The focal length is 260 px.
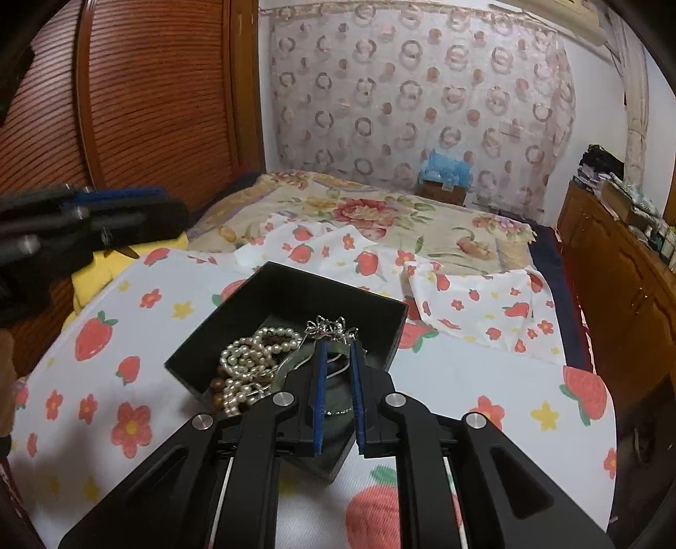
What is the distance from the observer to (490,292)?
630mm

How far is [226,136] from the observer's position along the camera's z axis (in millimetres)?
992

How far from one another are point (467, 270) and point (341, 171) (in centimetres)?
152.5

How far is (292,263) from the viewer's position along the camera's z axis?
0.639 m

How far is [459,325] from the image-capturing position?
1.755 feet

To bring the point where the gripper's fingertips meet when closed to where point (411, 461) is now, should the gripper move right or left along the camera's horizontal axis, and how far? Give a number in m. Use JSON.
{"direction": "right", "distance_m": 0.017}

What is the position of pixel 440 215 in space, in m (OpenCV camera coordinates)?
(0.444, -0.299, 1.029)

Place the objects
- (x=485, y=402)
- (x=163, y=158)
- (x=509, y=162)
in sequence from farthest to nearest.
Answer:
(x=509, y=162), (x=163, y=158), (x=485, y=402)

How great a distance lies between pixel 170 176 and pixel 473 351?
42.45 inches

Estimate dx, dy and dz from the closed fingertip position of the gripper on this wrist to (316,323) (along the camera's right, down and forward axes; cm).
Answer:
(-1.8, -0.4, 8.8)

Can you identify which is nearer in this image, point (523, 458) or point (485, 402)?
point (523, 458)

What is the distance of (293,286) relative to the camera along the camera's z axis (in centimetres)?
21.8

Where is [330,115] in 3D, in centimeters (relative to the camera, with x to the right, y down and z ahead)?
(-4.8, -128.4, 166.8)

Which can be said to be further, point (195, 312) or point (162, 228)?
point (195, 312)

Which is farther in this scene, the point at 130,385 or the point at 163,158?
the point at 163,158

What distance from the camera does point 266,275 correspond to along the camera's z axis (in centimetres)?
22.1

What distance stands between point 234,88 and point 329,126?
3.245ft

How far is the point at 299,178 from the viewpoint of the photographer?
48.51 inches

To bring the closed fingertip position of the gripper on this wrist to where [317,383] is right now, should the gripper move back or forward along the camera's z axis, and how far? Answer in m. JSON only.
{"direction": "back", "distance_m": 0.040}

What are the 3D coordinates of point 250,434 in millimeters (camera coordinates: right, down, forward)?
(-24, 42, 61)

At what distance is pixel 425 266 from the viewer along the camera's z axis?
25.18 inches

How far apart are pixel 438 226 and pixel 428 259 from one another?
30.4cm

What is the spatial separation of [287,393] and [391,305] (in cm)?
11.9

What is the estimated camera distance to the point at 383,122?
158.2 centimetres

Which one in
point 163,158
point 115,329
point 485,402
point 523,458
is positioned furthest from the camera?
point 163,158

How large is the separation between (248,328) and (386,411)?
17.2cm

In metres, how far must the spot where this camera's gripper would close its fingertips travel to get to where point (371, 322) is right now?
0.073
